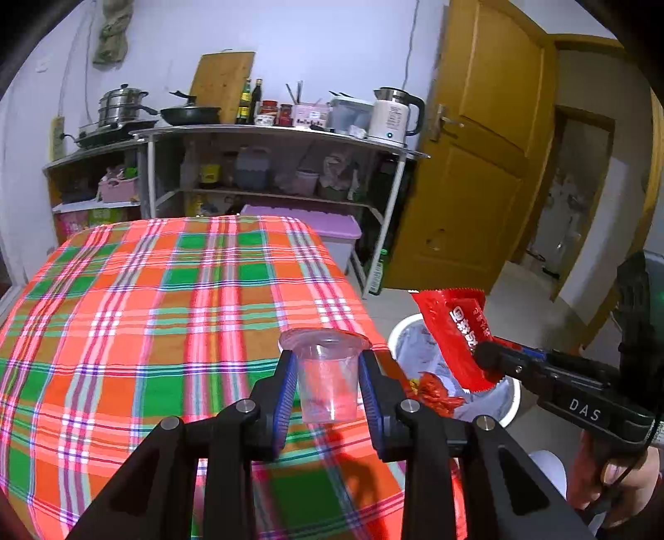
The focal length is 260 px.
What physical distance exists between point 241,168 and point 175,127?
0.43m

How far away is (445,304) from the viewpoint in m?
0.18

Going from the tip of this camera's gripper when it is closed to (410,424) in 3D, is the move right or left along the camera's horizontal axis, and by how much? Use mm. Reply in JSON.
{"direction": "right", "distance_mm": 26}

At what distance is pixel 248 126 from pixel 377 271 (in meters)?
0.86

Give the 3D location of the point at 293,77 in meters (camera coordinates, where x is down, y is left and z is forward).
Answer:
(-1.070, 0.179, 0.945)

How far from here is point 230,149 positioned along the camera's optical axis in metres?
1.06

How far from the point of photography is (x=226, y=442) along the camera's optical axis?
0.06 m

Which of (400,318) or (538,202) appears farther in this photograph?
(538,202)

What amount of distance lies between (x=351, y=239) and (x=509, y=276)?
1.83m

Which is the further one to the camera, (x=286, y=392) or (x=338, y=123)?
(x=338, y=123)

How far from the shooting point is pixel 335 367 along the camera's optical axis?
0.12 m

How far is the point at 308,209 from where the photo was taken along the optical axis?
3.919 ft

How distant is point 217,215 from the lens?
1230mm

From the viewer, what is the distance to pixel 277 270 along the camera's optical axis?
1.244 ft

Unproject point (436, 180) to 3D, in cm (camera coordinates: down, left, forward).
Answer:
(-50.7, -49.5, 102.9)

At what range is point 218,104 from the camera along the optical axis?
912 mm

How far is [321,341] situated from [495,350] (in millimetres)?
122

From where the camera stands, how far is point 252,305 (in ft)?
1.00

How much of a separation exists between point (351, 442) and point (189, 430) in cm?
15.9

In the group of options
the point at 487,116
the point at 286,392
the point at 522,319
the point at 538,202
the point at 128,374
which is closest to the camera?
the point at 286,392

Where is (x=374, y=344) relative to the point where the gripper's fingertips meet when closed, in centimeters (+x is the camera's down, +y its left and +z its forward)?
(2.9, -5.3, 16.1)

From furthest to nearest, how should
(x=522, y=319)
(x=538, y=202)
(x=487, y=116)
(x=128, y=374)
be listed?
(x=538, y=202) > (x=522, y=319) > (x=487, y=116) > (x=128, y=374)

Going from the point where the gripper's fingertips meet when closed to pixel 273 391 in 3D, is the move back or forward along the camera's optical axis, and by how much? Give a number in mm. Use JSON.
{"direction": "back", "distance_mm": 44}

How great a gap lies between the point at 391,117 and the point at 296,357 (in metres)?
0.95

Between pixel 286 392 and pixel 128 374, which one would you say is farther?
pixel 128 374

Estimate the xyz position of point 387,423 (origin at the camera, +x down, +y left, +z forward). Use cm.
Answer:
(4.2, -1.9, 7.2)

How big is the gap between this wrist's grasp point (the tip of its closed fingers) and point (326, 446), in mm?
105
